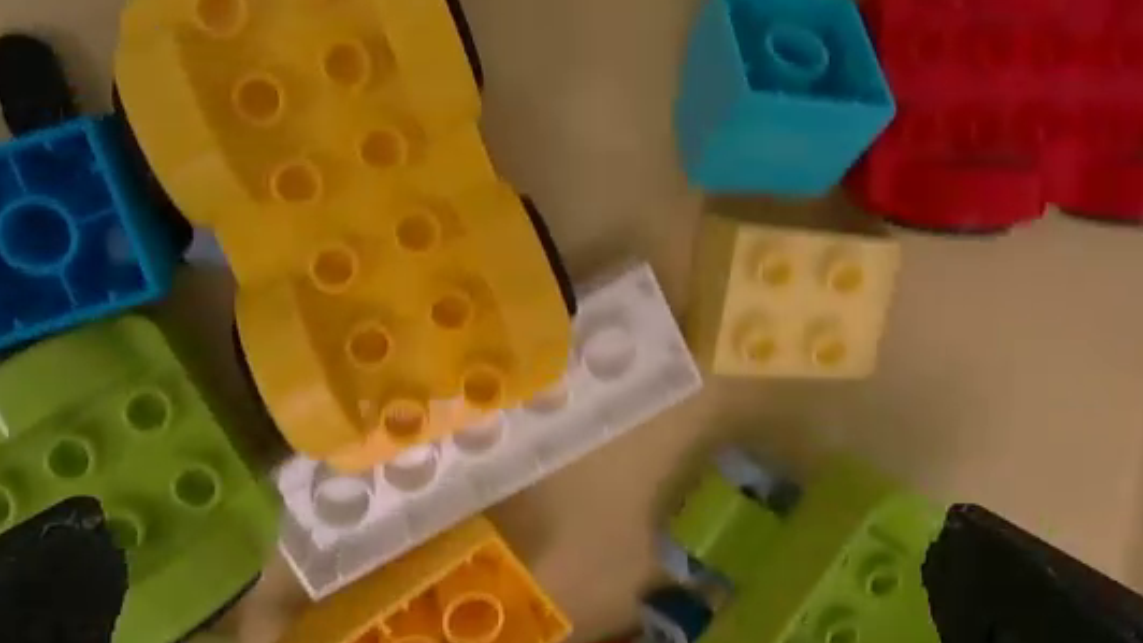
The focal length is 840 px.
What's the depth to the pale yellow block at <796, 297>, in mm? 182
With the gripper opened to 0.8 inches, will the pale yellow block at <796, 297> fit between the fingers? no
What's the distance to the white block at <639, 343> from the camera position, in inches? 7
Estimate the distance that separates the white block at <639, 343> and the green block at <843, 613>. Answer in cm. 9
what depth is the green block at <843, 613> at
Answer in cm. 20
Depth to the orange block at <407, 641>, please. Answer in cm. 18
